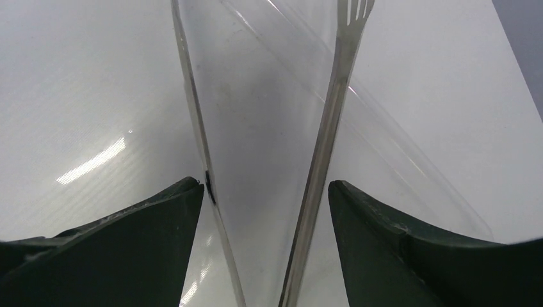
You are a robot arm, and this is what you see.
Of the two, pixel column 434, row 102 and pixel column 16, row 193, the one nearest the camera is pixel column 16, row 193.
Pixel column 109, row 222 and pixel column 187, row 82 are 98 mm apart.
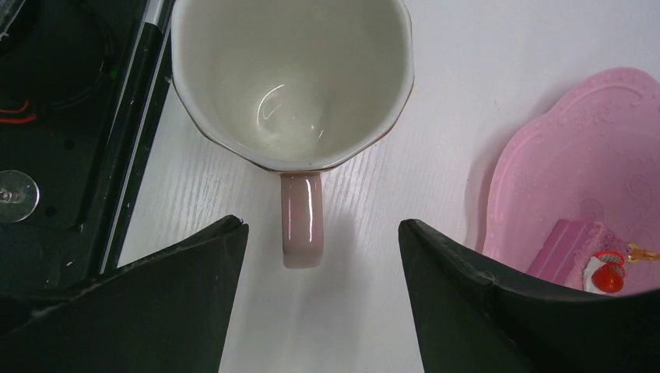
Of the two, pixel column 47, row 44 and pixel column 89, row 203, the one nearest the camera is pixel column 47, row 44.
Pixel column 389, row 54 and pixel column 280, row 67 are 92 mm apart.
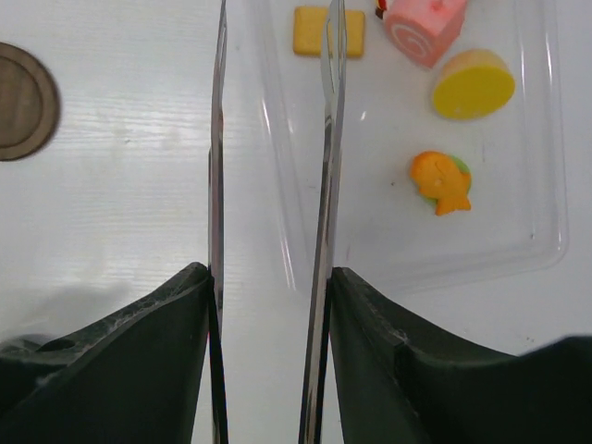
Of the two, pixel column 132, row 336 and pixel column 241, row 302, the one nearest the camera is pixel column 132, row 336.
Pixel column 216, row 30 and pixel column 575, row 371 are 334 mm apart.
